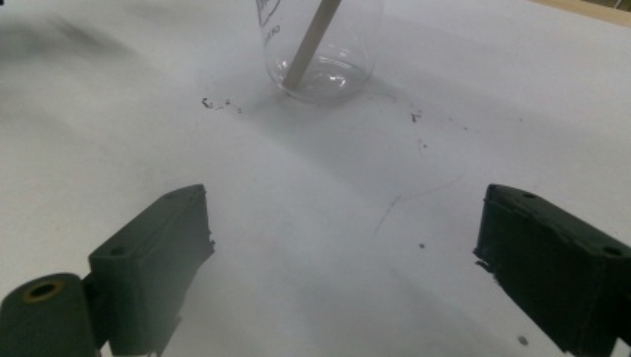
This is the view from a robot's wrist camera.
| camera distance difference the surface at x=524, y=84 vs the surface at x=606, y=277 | 7 in |
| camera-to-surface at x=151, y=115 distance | 8 in |
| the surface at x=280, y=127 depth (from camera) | 8 in |
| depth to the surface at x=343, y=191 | 6 in |
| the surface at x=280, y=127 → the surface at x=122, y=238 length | 5 in |
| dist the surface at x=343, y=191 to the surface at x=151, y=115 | 5 in |
